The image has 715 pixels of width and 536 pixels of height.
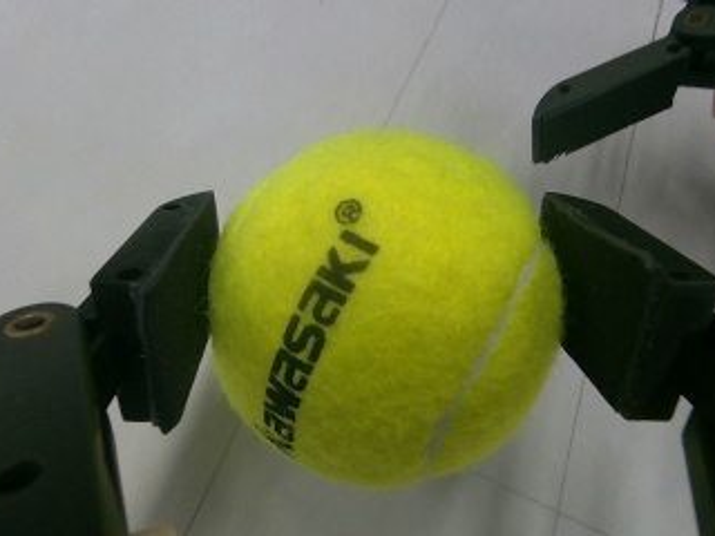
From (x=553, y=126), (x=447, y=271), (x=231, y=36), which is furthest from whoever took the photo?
(x=231, y=36)

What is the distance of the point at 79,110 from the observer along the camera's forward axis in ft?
0.479

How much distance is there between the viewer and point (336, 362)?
62mm

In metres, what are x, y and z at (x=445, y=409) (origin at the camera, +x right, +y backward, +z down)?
(0.011, -0.064, 0.019)

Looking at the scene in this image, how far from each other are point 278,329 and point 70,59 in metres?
0.141

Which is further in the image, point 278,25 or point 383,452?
point 278,25

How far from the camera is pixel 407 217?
0.063 meters

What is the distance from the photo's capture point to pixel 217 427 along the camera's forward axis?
12.4 centimetres

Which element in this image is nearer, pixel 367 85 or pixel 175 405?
pixel 175 405

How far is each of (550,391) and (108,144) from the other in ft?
0.511

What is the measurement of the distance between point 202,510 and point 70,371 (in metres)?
0.073

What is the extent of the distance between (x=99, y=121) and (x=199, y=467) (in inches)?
4.18

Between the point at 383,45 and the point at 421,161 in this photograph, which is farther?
the point at 383,45

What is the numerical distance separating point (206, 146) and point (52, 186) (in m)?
0.045

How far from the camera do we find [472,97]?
0.621 feet

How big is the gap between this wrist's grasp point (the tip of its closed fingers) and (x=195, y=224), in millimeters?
38

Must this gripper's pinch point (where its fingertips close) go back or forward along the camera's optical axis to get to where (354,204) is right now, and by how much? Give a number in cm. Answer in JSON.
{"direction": "back", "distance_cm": 4.3}

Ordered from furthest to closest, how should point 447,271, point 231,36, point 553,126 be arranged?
point 231,36, point 553,126, point 447,271

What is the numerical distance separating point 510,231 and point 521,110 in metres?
0.143

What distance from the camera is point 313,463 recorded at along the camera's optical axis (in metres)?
0.072

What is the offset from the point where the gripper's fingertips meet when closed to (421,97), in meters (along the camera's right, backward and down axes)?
(0.022, -0.075, -0.060)

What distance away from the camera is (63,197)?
135mm

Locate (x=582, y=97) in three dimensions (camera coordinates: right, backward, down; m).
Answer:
(0.062, -0.134, -0.047)

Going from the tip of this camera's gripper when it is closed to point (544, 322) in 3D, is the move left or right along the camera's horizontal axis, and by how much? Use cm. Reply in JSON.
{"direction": "right", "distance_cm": 2.5}

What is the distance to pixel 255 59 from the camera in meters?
0.170

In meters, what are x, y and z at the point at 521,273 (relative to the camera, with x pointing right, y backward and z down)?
(0.023, -0.067, 0.001)

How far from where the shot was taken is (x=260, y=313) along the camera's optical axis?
0.216 ft
